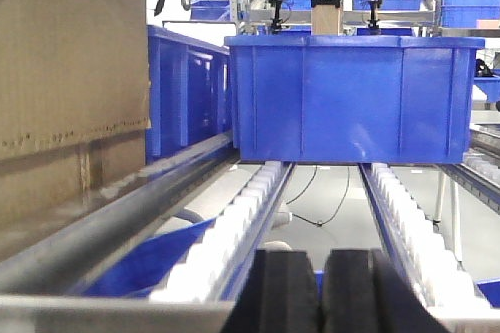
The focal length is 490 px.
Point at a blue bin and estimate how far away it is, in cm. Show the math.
Location: (319, 99)
Edges: (234, 99), (470, 99)
Apparent span = 470 - 234 = 236 px
Physical span ~ 33.0 cm
Distance = focal length * physical span / apparent span = 490 * 33.0 / 236 = 68.5 cm
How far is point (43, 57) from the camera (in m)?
0.350
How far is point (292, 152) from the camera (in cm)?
70.7
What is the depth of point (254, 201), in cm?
48.7
